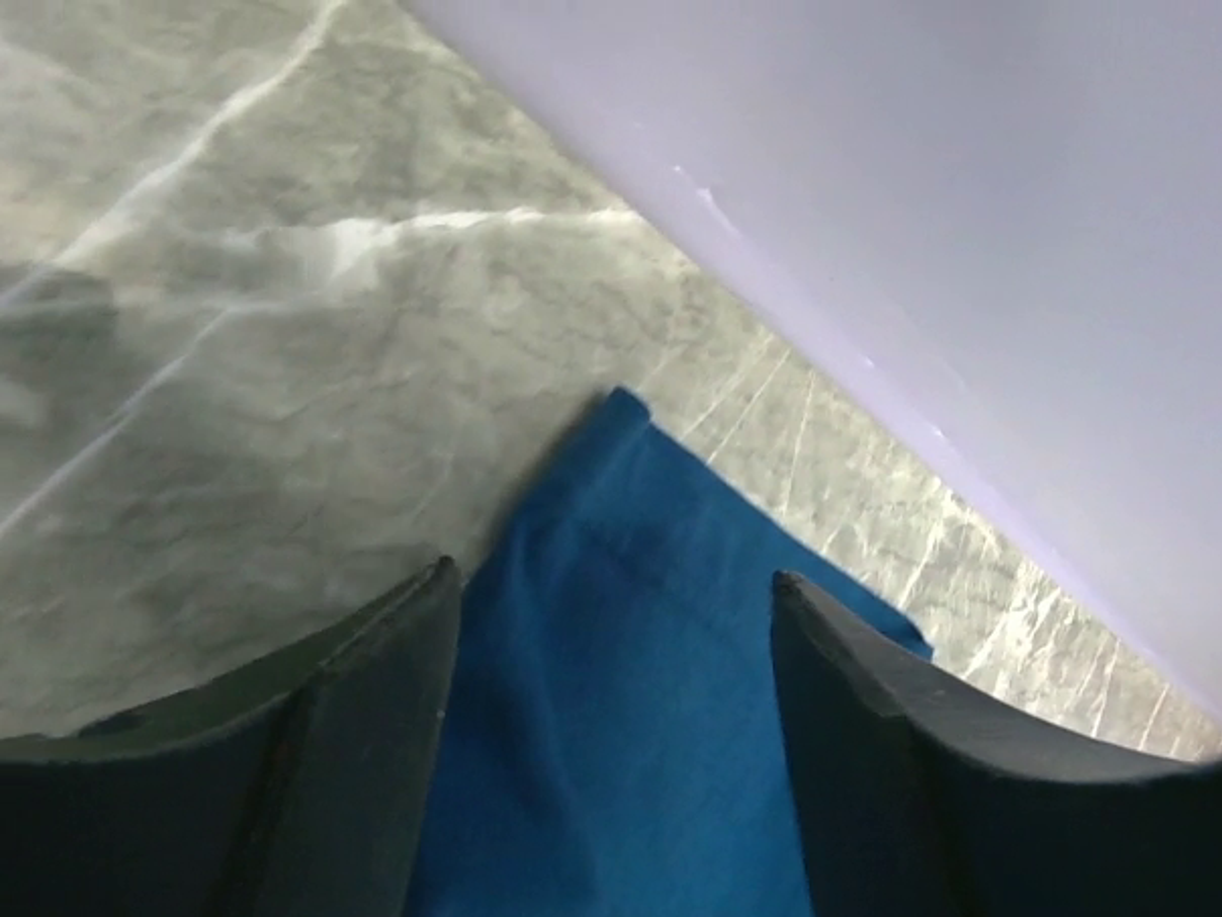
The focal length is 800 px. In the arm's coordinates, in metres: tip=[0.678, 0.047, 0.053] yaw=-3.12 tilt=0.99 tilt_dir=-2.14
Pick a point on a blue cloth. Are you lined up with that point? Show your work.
Blue cloth: pixel (609, 830)
Where the gripper would land, going straight down: (535, 561)
Offset right in the image ~ 0.022 m
Offset up in the image ~ -0.071 m
Image right, in the arm's axes = (cos(yaw), sin(yaw)) = (cos(-3.12), sin(-3.12)) = (-1.000, -0.022)
Image up, in the arm's axes = (-sin(yaw), cos(yaw)) = (0.022, -1.000)
Move = offset right * image right + offset up * image up = 0.022 * (-1.000, -0.022) + (-0.071) * (0.022, -1.000) = (-0.024, 0.071) m
Goal = tip + move = (0.678, 0.047) + (-0.024, 0.071) = (0.654, 0.118) m
Length of the move = sqrt((-0.024)**2 + 0.071**2) = 0.075 m
Lined up (within 0.02 m)? 0.075 >= 0.02, so no
